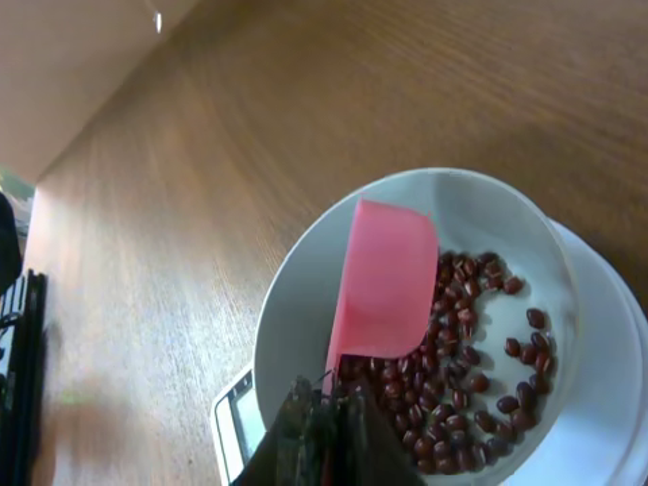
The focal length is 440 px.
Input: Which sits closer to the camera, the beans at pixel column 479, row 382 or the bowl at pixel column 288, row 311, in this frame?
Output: the beans
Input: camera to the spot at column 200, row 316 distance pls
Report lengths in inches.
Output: approx. 14.0 inches
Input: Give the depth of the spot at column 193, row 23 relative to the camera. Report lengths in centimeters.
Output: approx. 76.2 centimeters
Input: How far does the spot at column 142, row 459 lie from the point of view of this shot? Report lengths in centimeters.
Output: approx. 31.7 centimeters
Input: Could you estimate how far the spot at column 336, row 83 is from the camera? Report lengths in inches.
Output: approx. 15.8 inches
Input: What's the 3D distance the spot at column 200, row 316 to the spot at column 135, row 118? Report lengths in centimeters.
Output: approx. 47.0 centimeters
